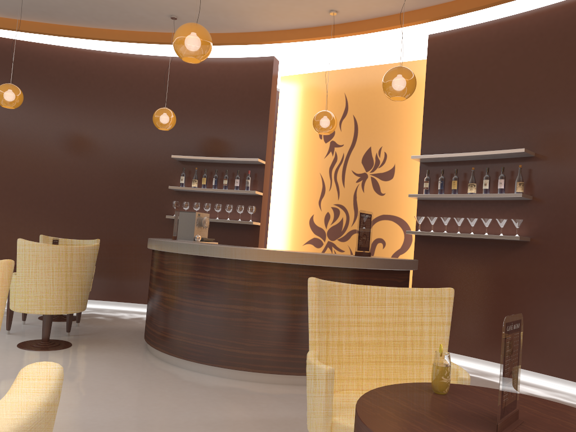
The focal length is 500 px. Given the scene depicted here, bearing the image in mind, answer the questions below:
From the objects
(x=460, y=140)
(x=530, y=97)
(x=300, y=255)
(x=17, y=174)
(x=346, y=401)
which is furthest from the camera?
(x=17, y=174)

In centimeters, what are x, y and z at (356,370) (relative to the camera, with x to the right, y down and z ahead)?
(35, 78, 253)

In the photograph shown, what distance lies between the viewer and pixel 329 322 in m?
2.48

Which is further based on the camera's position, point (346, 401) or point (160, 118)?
point (160, 118)

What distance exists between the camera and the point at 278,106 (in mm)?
8787

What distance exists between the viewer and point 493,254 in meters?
5.29

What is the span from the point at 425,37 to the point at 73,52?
505cm

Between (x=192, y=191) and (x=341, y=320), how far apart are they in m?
5.12

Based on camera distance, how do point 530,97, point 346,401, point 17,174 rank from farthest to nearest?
point 17,174, point 530,97, point 346,401

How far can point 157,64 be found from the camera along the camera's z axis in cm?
748

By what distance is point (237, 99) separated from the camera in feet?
23.8

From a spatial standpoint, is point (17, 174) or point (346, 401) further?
point (17, 174)

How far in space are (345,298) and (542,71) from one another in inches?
154

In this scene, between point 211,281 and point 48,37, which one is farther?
point 48,37

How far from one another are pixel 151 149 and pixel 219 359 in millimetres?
4174

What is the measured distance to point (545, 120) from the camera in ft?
16.5

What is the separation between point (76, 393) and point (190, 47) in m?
2.62

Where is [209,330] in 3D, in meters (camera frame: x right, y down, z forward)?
(-0.66, 0.97, 4.22)

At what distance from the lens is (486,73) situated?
5522 millimetres

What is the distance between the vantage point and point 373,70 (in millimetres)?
7176

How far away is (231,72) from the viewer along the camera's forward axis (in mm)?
7310

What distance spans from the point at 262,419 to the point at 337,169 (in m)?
4.61

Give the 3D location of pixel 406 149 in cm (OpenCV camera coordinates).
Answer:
(163, -90, 682)
